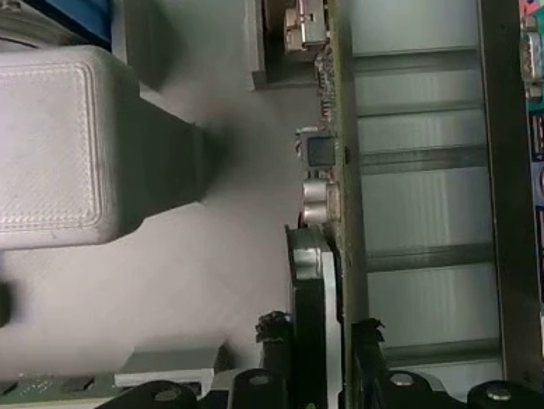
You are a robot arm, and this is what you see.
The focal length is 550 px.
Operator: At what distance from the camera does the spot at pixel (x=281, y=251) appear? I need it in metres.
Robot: 0.220 m
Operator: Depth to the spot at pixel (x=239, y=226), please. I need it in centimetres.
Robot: 21.9 cm
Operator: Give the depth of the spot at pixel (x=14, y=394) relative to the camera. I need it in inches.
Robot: 8.2 in
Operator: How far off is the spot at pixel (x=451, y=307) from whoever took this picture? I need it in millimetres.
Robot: 223 mm
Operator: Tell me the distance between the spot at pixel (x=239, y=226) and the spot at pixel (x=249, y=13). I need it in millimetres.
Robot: 82 mm
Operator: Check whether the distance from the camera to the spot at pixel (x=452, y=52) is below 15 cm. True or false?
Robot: false
